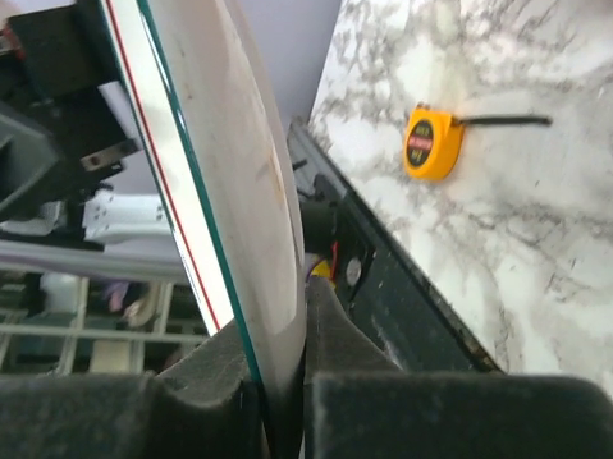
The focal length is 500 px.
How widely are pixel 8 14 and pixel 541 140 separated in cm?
32.7

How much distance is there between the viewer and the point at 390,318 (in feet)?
1.49

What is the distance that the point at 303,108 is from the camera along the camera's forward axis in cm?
80.9

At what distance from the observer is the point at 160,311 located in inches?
103.04

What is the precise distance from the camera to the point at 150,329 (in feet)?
8.84

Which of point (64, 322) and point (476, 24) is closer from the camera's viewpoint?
point (476, 24)

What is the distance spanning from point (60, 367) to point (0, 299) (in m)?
0.47

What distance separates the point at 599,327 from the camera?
25.5 centimetres

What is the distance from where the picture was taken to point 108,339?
8.721ft

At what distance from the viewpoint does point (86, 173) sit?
0.942ft

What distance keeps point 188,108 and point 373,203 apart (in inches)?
17.79

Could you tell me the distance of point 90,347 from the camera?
103.07 inches

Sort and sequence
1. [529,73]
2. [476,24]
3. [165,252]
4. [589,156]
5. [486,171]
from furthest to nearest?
1. [165,252]
2. [476,24]
3. [486,171]
4. [529,73]
5. [589,156]

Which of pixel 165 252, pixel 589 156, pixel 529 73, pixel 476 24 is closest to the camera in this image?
pixel 589 156

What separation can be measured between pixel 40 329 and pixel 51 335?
0.263ft

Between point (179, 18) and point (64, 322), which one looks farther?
point (64, 322)

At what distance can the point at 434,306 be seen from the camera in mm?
396

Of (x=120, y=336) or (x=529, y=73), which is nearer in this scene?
(x=529, y=73)

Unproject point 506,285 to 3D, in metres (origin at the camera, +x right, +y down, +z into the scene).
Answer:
(0.129, 0.036, 0.322)

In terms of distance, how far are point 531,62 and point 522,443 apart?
343mm

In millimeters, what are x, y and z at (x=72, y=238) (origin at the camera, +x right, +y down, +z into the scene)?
(-286, 11, 619)

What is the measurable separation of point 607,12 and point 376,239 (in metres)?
0.28

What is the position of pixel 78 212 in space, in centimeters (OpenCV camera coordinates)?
(-27.6, -2.0, 61.3)
